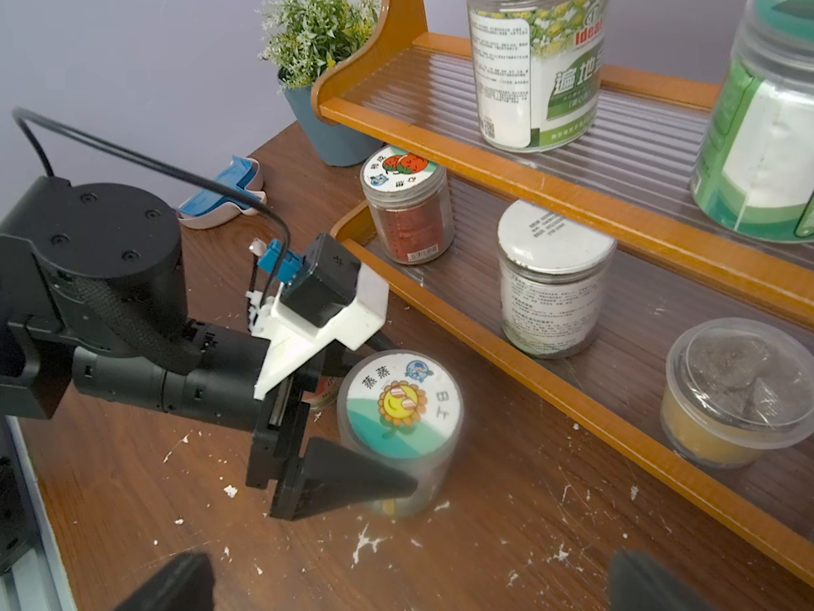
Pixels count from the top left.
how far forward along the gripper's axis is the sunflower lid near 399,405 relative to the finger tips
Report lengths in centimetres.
17.4

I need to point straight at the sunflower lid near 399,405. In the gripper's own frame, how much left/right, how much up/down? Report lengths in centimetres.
right: 0.3, down: 8.0

